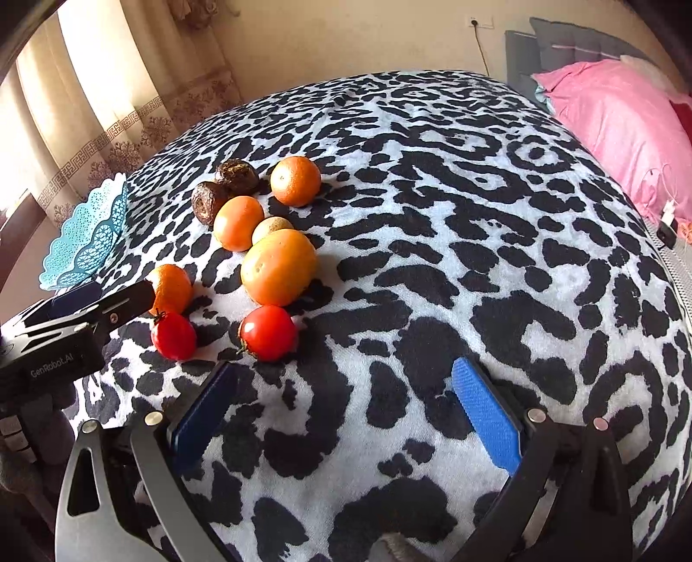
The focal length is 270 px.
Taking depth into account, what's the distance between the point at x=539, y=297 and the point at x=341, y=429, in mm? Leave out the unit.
117
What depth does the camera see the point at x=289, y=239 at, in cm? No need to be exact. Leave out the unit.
13
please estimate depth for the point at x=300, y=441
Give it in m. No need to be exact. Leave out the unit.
0.10
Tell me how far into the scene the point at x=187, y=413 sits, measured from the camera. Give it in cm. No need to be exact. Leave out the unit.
7
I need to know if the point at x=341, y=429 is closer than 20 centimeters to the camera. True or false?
True
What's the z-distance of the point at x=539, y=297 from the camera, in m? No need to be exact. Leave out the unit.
0.11
